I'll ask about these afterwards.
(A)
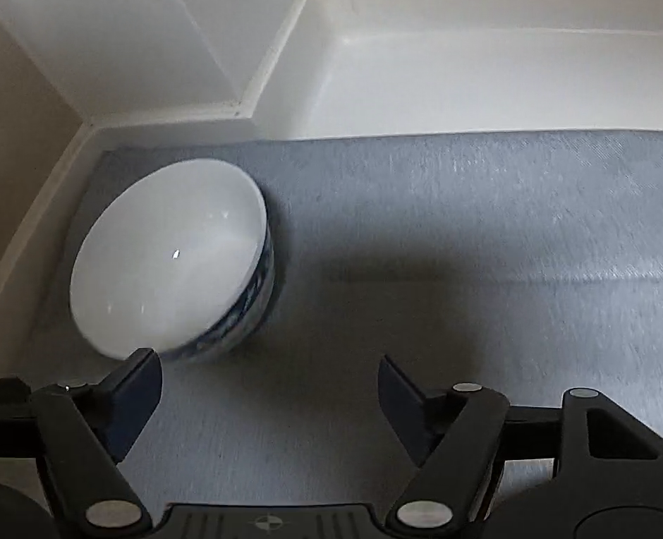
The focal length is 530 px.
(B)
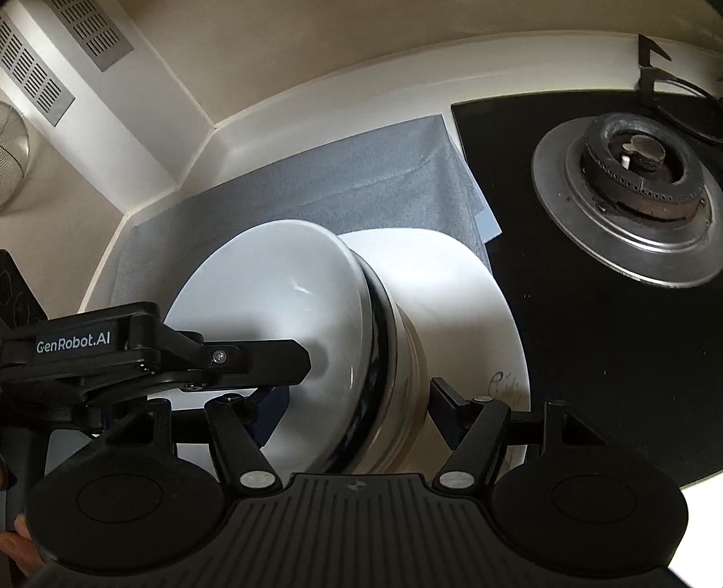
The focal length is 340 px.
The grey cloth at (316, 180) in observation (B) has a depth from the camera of 35 cm.
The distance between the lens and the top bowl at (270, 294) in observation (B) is 15 cm.
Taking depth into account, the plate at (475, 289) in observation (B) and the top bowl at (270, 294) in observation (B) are 10 cm apart.
